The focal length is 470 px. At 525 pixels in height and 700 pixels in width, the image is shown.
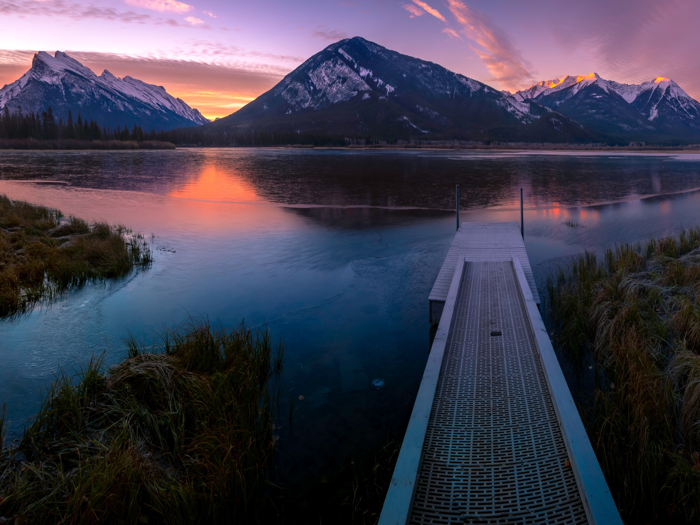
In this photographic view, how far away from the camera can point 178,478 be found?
4.59m

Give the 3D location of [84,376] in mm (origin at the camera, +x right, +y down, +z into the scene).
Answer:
(-3208, 1391, 6032)

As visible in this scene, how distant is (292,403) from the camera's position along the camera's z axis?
6653 mm

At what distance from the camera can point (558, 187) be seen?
1398 inches

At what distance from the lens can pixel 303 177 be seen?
4619cm

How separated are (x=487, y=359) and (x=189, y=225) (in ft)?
60.5

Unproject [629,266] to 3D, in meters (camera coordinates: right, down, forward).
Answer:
(7.22, 0.11, 11.38)

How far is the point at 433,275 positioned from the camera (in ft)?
42.2

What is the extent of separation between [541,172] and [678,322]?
4784cm

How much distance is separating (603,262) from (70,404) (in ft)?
42.3

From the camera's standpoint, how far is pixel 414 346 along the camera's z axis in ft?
27.6

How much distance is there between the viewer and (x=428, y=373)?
19.3 ft

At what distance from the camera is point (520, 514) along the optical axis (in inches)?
142

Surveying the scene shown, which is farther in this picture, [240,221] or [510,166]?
[510,166]

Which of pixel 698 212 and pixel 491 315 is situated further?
pixel 698 212

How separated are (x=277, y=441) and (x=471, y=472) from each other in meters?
2.63

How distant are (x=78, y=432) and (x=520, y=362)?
525 centimetres

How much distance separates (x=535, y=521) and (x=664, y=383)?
10.7ft

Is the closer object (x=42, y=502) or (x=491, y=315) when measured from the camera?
(x=42, y=502)

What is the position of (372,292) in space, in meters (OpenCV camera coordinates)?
(0.59, 0.74, 11.62)

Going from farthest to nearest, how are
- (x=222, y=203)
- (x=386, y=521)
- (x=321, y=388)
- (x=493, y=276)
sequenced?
(x=222, y=203)
(x=493, y=276)
(x=321, y=388)
(x=386, y=521)

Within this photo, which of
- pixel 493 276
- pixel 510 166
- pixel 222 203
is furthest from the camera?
pixel 510 166

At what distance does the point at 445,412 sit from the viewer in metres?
5.16
